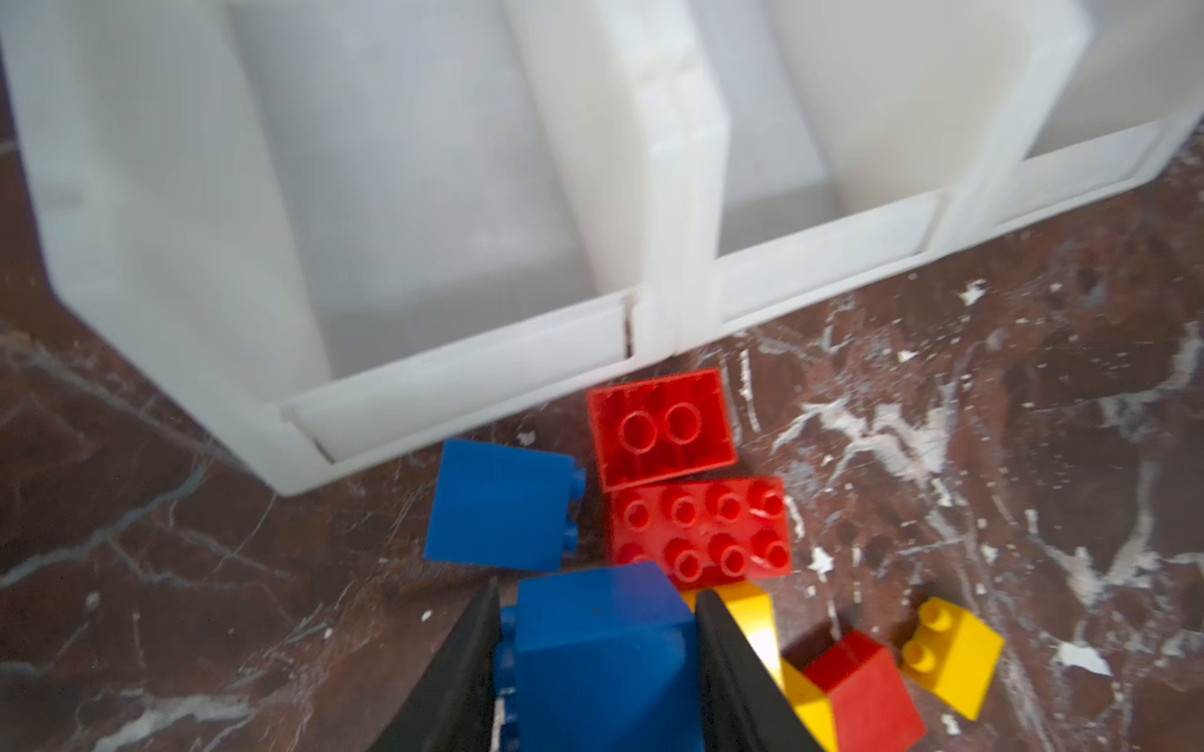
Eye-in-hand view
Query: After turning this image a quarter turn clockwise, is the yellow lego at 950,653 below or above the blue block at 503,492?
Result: below
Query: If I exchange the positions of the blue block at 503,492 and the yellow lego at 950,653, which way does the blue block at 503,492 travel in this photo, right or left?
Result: right
